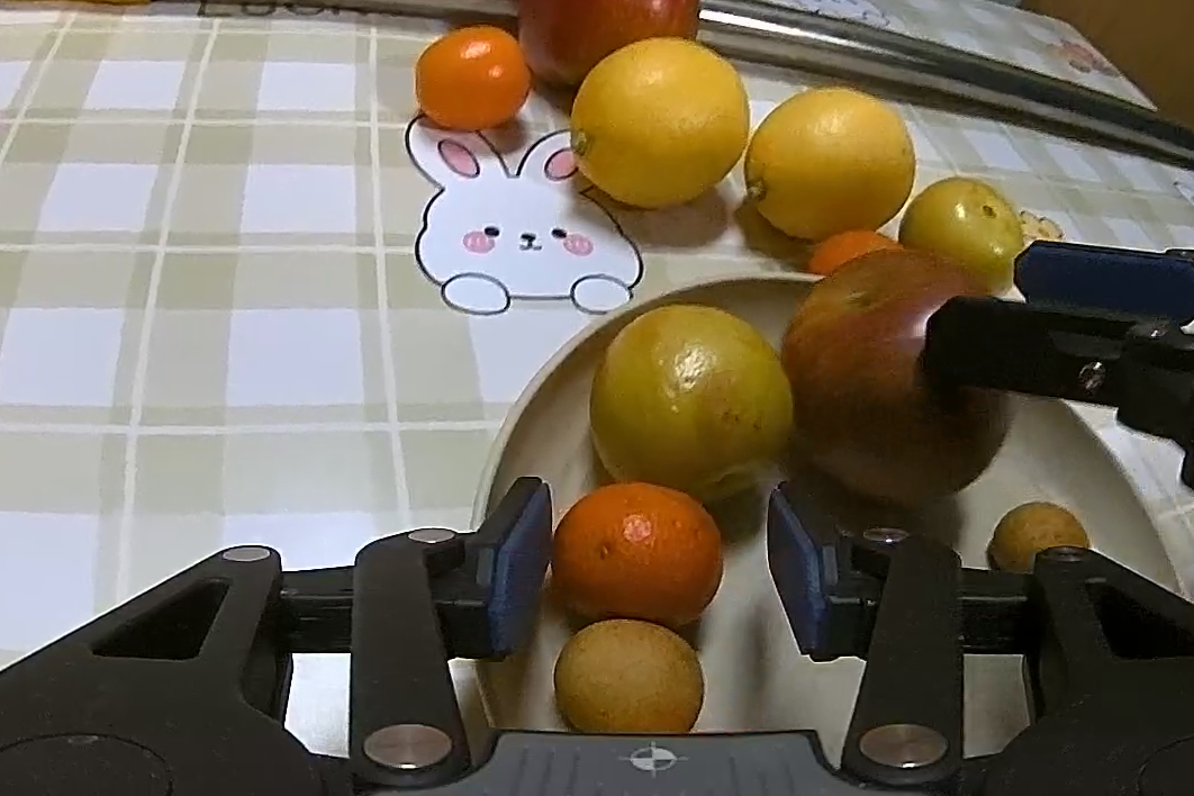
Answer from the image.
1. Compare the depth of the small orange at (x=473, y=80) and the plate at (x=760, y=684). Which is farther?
small orange
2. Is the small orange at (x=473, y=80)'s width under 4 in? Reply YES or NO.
YES
